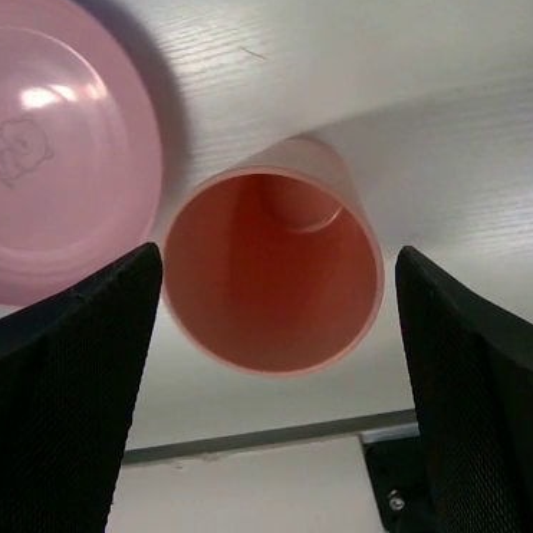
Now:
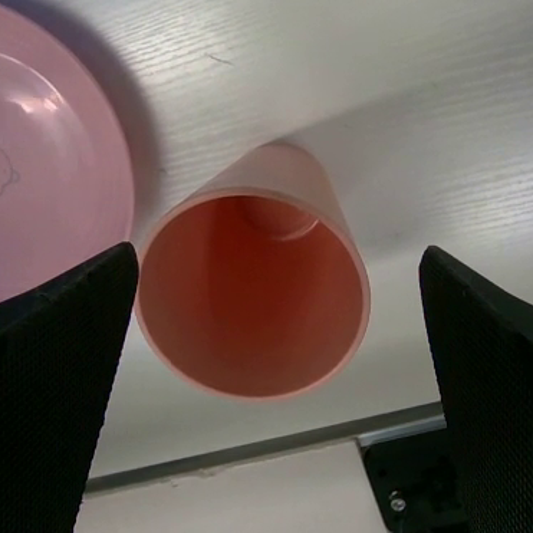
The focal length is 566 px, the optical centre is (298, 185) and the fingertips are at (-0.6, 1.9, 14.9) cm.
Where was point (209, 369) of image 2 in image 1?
[224, 341]
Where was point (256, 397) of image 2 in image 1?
[267, 370]
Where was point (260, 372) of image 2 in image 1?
[272, 348]
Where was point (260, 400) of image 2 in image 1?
[271, 373]
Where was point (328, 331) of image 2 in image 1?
[340, 314]
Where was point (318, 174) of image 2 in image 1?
[340, 169]
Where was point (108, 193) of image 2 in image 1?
[137, 176]
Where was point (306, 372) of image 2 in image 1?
[317, 351]
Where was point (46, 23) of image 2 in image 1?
[92, 8]
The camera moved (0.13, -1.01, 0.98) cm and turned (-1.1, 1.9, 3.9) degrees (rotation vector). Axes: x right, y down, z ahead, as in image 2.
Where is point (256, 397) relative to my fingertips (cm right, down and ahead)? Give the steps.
In image 1: (267, 370)
Lens distortion: small
Corrected for the turn = (267, 370) rotated by (1.1, -1.9, -3.9) degrees = (261, 361)
Parallax in y = 361 − 397 = -36 px
Pixels from centre = 361 − 185 = 176 px
Depth = (focal length × move down − pixels from centre × move ahead) / parallax = (566 × (-1.01) − 176 × 0.98) / (-36) = (-571.66 − 172.48) / (-36) = -744.14 / (-36) = 20.7 cm
Right of the camera = (x − centre x) × depth / focal length = (256 − 298) × 20.7 / 566 = -1.5 cm
Down from the camera = (y − centre y) × depth / focal length = (397 − 185) × 20.7 / 566 = 7.8 cm
From the fingertips = (right, down, depth) − fingertips = (-1.5, 7.8, 20.7) − (-0.6, 1.9, 14.9) = (-0.9, 5.9, 5.8) cm
Would closing now pinch that exact spot? no
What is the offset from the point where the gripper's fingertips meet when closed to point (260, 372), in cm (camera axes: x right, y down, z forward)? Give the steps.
In image 1: (272, 348)
Lens distortion: small
Corrected for the turn = (272, 348) rotated by (1.1, -1.9, -3.9) degrees = (264, 339)
Parallax in y = 339 − 372 = -33 px
Pixels from centre = 339 − 185 = 154 px
Depth = (focal length × move down − pixels from centre × move ahead) / parallax = (566 × (-1.01) − 154 × 0.98) / (-33) = (-571.66 − 150.92) / (-33) = -722.58 / (-33) = 21.9 cm
Right of the camera = (x − centre x) × depth / focal length = (260 − 298) × 21.9 / 566 = -1.5 cm
Down from the camera = (y − centre y) × depth / focal length = (372 − 185) × 21.9 / 566 = 7.2 cm
From the fingertips = (right, down, depth) − fingertips = (-1.5, 7.2, 21.9) − (-0.6, 1.9, 14.9) = (-0.9, 5.3, 7.0) cm
Would closing now pinch that exact spot? no
